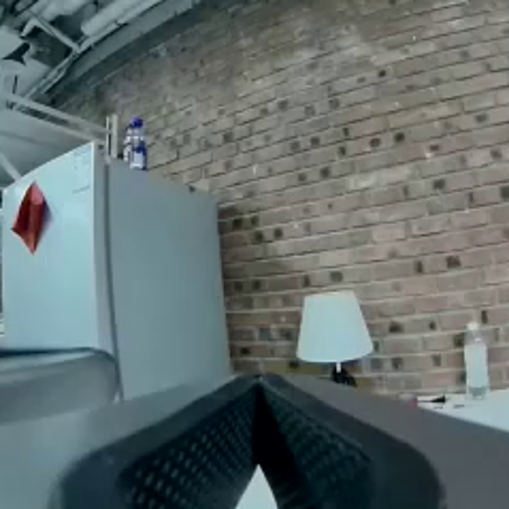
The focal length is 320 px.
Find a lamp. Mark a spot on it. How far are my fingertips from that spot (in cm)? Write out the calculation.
Where the fingertips would meet: at (243, 368), depth: about 10.7 cm
Lamp: at (333, 333), depth: about 80.7 cm
Ahead = object depth - fingertip depth = 80.7 - 10.7 = 70.0 cm
Right of the fingertips: about 19.2 cm
Down from the fingertips: about 25.2 cm
Straight-line distance = sqrt(ahead^2 + right^2 + down^2) = sqrt(70.0^2 + 19.2^2 + 25.2^2) = 76.8 cm
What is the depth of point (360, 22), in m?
1.064
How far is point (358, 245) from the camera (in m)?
1.004
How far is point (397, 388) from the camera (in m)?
0.896
